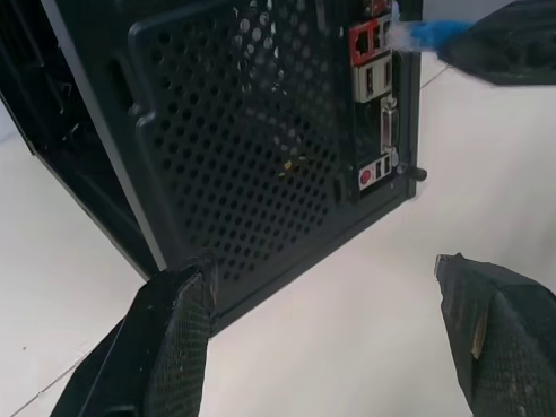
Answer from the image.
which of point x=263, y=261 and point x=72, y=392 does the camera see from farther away Point x=263, y=261
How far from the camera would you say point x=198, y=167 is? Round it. 8 inches
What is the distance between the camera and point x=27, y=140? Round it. 19 inches
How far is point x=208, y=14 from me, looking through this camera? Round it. 7 inches
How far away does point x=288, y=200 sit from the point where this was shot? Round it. 10 inches
